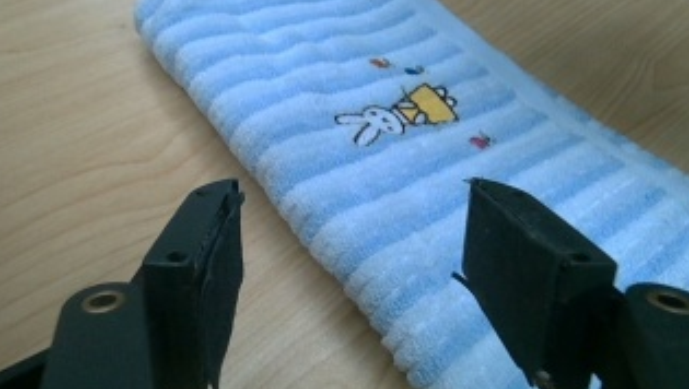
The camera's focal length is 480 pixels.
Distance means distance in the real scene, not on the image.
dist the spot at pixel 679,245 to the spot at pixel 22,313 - 0.229 metres
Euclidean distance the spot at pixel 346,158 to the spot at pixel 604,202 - 0.101 metres
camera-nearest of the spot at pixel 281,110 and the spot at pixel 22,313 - the spot at pixel 22,313
